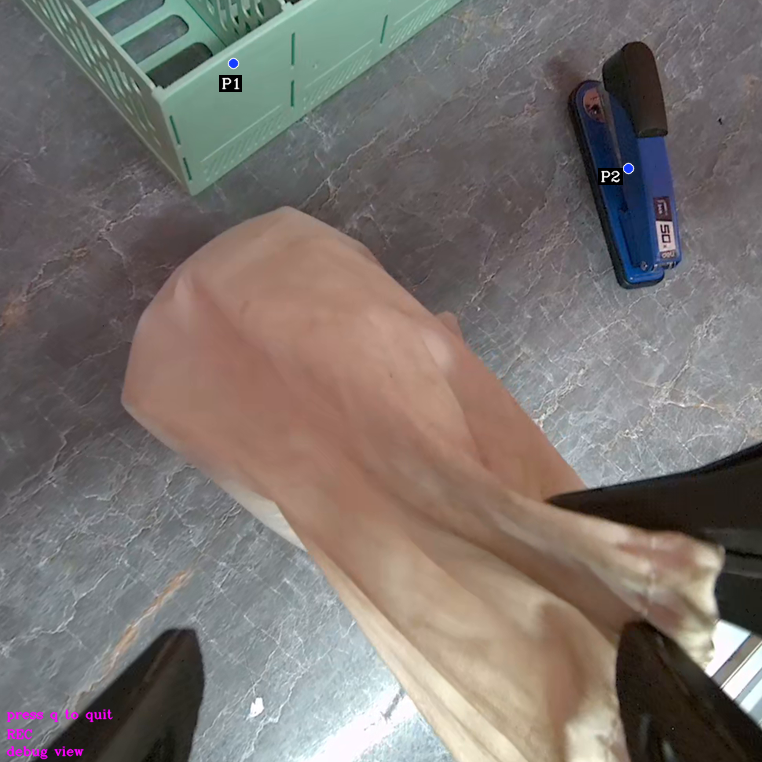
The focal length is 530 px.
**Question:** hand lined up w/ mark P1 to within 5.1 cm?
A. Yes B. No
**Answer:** B.

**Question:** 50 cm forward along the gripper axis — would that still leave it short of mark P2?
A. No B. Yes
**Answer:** A.

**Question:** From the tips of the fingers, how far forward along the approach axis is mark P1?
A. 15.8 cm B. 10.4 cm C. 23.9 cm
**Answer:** C.

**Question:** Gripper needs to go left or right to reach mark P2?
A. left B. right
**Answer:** B.

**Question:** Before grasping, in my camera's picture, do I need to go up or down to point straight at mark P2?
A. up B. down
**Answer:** A.

